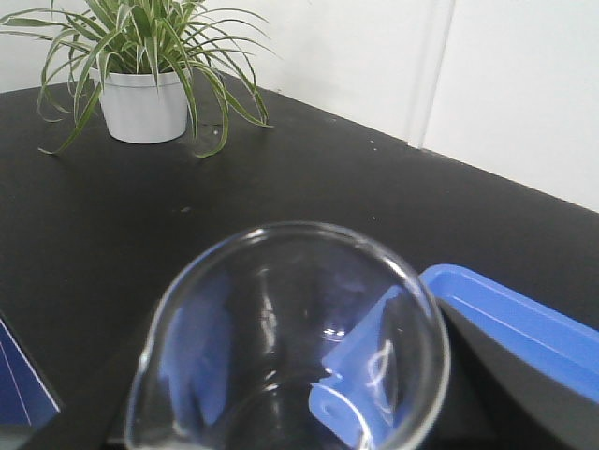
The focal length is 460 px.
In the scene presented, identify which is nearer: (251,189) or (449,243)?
(449,243)

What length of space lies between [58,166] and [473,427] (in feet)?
2.64

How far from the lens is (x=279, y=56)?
1.13 metres

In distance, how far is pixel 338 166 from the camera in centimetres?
83.2

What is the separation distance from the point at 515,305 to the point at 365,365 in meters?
0.45

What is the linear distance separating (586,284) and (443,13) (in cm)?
50.3

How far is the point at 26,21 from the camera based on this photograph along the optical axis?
774 millimetres

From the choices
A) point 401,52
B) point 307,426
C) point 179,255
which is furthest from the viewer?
point 401,52

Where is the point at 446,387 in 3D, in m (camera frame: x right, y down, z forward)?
(0.028, 0.034, 0.089)

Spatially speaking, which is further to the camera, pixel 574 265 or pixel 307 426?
pixel 574 265

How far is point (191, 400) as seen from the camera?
9.8 centimetres

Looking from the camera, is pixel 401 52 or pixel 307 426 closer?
pixel 307 426

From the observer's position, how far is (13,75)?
3.356ft

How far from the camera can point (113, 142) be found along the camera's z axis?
85.1 cm

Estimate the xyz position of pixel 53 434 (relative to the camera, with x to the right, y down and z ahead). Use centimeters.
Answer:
(-3.7, 3.4, 7.1)

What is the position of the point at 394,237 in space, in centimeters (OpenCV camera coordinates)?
(13.5, 4.0, 65.3)

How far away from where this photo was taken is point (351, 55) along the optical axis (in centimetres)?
98.0

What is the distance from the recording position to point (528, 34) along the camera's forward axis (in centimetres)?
73.4

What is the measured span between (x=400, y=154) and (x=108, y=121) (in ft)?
1.79

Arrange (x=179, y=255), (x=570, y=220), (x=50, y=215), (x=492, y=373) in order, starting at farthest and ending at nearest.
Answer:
(x=570, y=220) → (x=50, y=215) → (x=179, y=255) → (x=492, y=373)

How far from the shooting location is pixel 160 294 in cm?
52.0

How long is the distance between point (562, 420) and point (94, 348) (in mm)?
458

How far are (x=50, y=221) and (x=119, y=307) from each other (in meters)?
0.21
